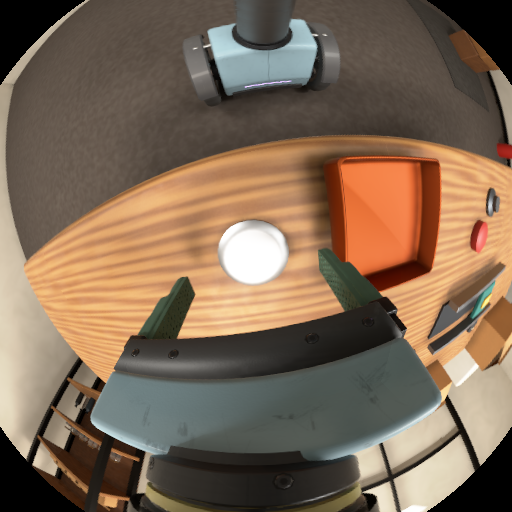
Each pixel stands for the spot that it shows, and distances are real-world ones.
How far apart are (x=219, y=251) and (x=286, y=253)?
6.1 cm

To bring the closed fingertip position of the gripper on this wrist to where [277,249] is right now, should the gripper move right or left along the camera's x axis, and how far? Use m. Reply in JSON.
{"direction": "right", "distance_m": 0.022}

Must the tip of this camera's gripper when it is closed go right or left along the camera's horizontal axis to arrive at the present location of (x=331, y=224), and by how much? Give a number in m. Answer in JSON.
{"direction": "right", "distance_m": 0.071}

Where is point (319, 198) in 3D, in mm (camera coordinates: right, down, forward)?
(57, -51, 154)

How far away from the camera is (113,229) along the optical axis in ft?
0.53

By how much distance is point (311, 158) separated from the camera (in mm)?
140

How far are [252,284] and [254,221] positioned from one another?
6.3 cm

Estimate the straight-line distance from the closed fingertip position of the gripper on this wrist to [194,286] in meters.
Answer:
0.08

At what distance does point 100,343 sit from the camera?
9.77 inches

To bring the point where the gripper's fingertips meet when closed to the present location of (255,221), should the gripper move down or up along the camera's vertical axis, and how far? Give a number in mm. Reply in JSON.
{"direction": "up", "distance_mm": 44}

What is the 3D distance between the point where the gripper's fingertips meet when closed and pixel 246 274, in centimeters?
2.5

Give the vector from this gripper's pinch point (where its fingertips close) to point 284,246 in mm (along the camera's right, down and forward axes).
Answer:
(28, -23, 14)

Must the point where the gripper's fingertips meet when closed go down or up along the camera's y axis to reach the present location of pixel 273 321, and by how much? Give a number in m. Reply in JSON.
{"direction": "down", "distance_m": 0.063}

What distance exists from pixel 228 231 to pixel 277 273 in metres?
0.06

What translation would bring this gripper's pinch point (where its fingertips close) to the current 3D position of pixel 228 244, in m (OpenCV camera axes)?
(-0.022, -0.025, 0.012)

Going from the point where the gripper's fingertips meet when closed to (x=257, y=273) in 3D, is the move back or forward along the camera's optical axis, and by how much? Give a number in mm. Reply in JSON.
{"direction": "forward", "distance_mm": 24}

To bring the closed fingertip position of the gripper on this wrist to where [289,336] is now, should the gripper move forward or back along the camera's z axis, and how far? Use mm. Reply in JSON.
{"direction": "back", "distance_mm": 94}

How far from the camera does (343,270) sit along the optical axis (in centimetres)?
10.6

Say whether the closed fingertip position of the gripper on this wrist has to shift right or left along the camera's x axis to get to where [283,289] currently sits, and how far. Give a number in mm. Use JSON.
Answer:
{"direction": "right", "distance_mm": 31}

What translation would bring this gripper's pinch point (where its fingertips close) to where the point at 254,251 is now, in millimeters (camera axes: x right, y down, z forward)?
(1, -19, 15)
